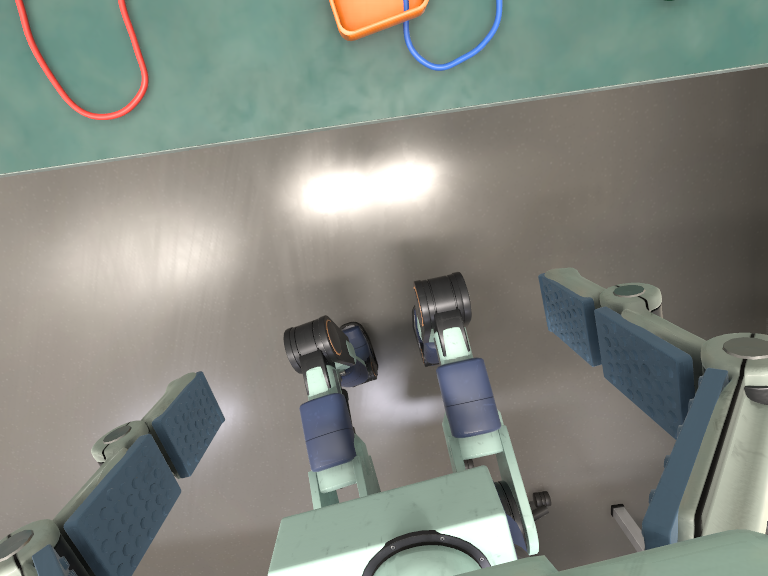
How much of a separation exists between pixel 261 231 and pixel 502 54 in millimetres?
949

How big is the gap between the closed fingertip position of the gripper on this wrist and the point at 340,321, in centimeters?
111.8

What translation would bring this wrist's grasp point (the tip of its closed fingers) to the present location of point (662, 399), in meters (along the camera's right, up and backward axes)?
(0.071, -0.002, 0.068)

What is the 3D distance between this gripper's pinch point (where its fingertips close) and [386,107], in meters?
0.268

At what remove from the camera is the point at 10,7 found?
1.094 feet

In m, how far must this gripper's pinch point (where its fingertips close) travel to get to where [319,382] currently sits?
0.659

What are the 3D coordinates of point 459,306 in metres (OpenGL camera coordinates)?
(0.137, -0.034, -0.753)

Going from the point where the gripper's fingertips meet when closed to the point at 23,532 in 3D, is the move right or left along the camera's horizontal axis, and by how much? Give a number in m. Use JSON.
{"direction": "left", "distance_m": 0.081}

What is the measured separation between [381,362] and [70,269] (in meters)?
0.954

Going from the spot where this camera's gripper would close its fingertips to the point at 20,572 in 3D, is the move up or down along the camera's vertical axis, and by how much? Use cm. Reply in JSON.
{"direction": "down", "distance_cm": 3.6}

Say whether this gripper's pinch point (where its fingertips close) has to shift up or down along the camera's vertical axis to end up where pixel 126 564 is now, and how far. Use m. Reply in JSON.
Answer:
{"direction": "down", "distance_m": 0.047}

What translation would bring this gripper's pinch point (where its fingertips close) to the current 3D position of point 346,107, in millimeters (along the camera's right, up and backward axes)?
(-29, 183, -194)

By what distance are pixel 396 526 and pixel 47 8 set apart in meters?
0.584

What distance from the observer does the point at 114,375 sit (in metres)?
1.306

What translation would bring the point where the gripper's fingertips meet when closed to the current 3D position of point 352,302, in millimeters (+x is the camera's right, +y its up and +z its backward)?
(-92, -19, -1091)

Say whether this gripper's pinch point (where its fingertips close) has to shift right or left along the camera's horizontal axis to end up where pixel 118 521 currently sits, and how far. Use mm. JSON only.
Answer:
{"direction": "left", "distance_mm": 67}

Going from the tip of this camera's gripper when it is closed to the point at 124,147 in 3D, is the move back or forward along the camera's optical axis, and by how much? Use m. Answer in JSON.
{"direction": "forward", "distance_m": 0.198}

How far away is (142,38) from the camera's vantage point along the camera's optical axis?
34.3 centimetres

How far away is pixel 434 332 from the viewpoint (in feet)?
2.657

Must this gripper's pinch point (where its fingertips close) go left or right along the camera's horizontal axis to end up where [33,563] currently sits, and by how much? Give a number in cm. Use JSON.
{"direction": "left", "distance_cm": 7.4}
